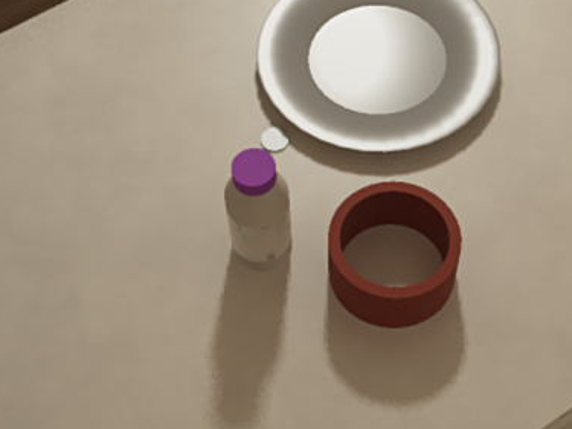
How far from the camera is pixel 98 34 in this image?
36.64 inches

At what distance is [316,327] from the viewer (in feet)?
2.581

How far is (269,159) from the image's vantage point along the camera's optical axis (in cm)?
73.2

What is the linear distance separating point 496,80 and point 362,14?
131 mm

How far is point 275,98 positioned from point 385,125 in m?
0.090

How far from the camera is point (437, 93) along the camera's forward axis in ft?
2.883

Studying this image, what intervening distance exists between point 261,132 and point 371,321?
18.6 cm

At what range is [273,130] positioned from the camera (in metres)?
0.871

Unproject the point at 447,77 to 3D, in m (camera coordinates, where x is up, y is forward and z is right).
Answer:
(0.111, 0.887, 0.130)

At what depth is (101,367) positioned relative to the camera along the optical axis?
0.777 meters

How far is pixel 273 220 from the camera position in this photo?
75.3 cm

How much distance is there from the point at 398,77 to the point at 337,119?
0.224 feet

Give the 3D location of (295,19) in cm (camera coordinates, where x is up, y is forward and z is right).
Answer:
(16.3, 91.6, 0.8)

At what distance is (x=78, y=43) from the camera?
92.6 centimetres

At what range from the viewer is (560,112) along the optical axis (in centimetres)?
87.2

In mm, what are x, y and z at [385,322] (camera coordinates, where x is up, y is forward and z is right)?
(-76, 778, 69)
